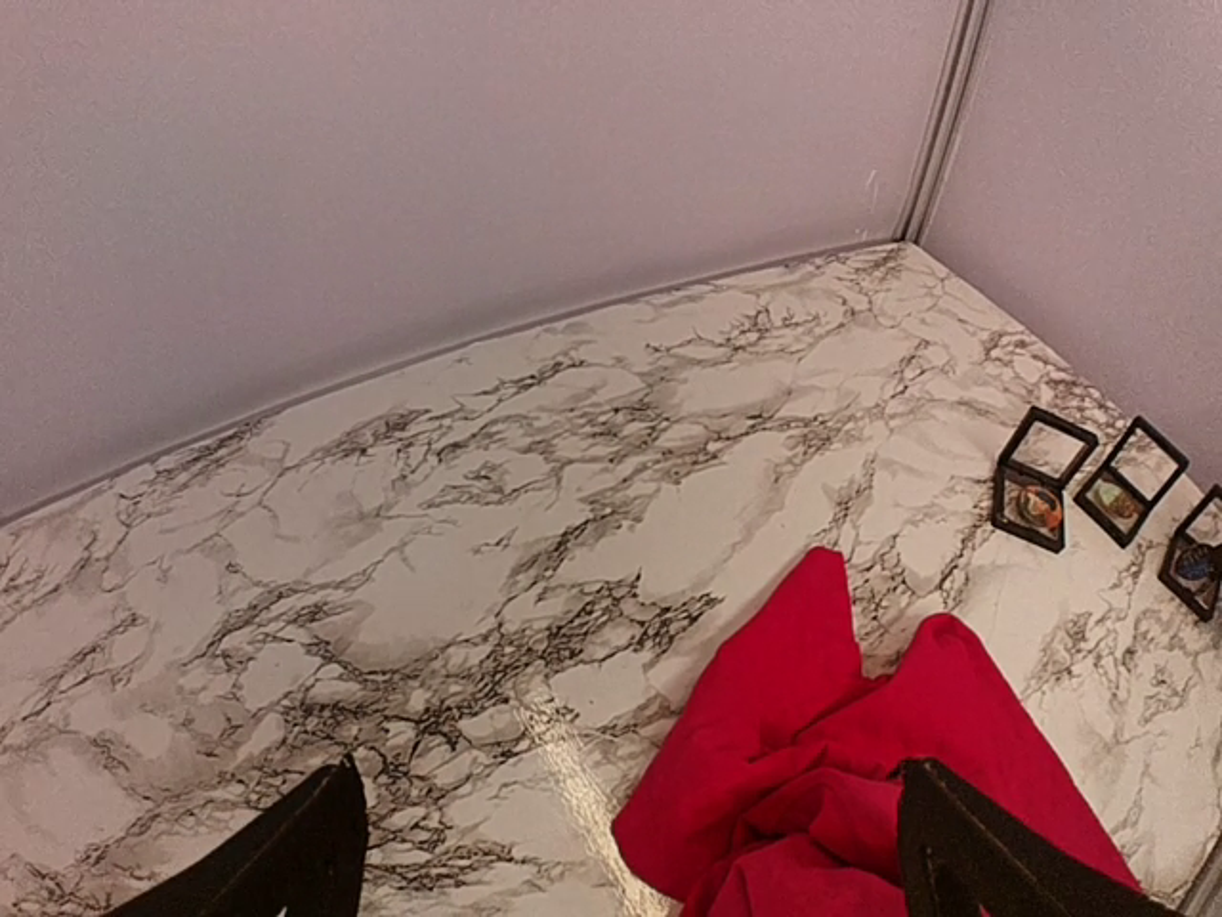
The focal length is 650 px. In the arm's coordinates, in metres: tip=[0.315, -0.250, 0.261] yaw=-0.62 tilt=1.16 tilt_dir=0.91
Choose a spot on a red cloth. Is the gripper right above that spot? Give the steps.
Red cloth: pixel (760, 810)
Going straight down, the gripper lands at: (591, 903)
Error right in the image: about 0.078 m
Error up in the image: about 0.040 m
Image right, in the arm's axes = (cos(yaw), sin(yaw)) = (cos(-0.62), sin(-0.62)) = (0.814, -0.581)
Image up, in the arm's axes = (-sin(yaw), cos(yaw)) = (0.581, 0.814)
Move = error right * image right + error up * image up = 0.078 * (0.814, -0.581) + 0.040 * (0.581, 0.814) = (0.087, -0.013) m
Goal = tip + move = (0.315, -0.250) + (0.087, -0.013) = (0.402, -0.263) m
Distance to move = sqrt(0.087^2 + (-0.013)^2) = 0.088 m
Lined up (within 0.02 m)? 0.088 >= 0.02, so no
